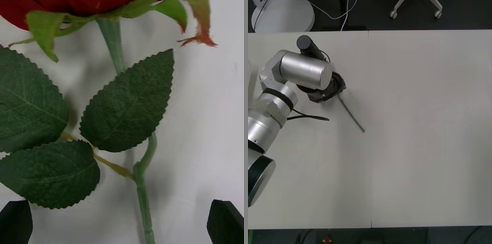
Which one's further back, the smooth white tabletop at (x=213, y=97) or the spot at pixel (x=142, y=85)?
=> smooth white tabletop at (x=213, y=97)
Which one's further back, the spot at pixel (x=172, y=180) or the spot at pixel (x=101, y=119)?
=> spot at pixel (x=172, y=180)
Which one's further back, the spot at pixel (x=146, y=239) or the spot at pixel (x=81, y=124)?
=> spot at pixel (x=146, y=239)
Is the camera more than 30 cm away from the spot at pixel (x=73, y=224)? Yes or no?
=> No.
i need the depth for the spot at pixel (x=222, y=53)
[cm] Round it. Number only.
=> 12
If I drew a straight line from the smooth white tabletop at (x=213, y=97) to the spot at pixel (x=73, y=224), how long would it be (cm)? Round it. Number only.
=> 11
